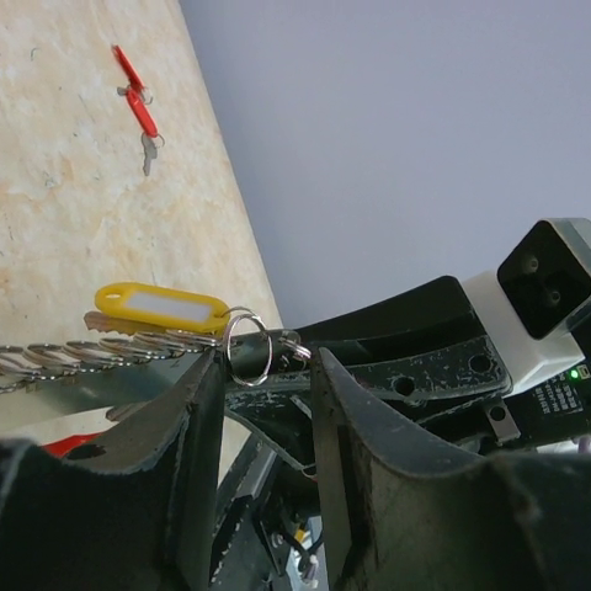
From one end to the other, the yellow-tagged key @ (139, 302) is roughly 4.4 cm.
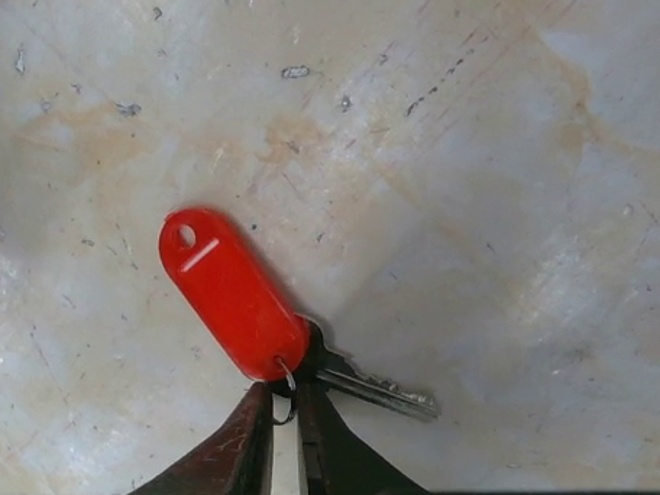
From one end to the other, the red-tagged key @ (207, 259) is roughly 4.9 cm.
